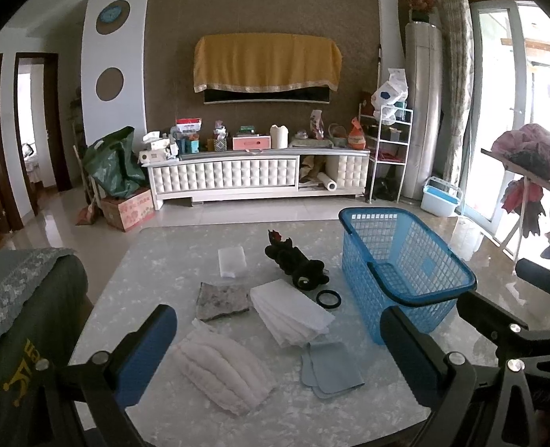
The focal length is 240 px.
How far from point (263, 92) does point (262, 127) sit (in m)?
0.284

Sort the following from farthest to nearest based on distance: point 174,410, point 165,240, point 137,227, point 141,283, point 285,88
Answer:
point 285,88 → point 137,227 → point 165,240 → point 141,283 → point 174,410

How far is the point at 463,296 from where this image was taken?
0.101 metres

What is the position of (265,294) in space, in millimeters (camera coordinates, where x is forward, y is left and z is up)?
(376, 15, -113)

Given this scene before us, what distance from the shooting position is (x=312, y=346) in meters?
0.327

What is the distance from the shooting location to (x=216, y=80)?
5.082ft

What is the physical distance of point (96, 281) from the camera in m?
1.001

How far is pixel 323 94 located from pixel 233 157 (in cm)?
89.2

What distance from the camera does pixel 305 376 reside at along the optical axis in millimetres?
282

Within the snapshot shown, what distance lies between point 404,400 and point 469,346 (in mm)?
174

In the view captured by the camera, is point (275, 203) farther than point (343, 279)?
Yes

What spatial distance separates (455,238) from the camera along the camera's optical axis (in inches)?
23.62

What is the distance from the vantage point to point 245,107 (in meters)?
1.719

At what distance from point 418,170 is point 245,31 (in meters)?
1.786

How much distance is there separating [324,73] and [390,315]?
6.482 ft

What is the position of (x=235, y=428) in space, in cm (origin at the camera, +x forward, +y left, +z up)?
(21.2, 4.8, -24.8)

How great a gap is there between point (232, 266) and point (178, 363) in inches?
9.00

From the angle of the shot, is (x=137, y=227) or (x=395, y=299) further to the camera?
(x=137, y=227)

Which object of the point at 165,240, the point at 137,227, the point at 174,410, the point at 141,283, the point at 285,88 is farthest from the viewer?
the point at 285,88

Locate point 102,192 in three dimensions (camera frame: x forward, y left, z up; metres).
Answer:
(1.485, 1.304, 0.253)

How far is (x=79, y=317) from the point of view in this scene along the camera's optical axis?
0.491m

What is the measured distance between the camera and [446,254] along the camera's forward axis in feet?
1.078

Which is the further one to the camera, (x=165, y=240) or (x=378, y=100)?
(x=378, y=100)
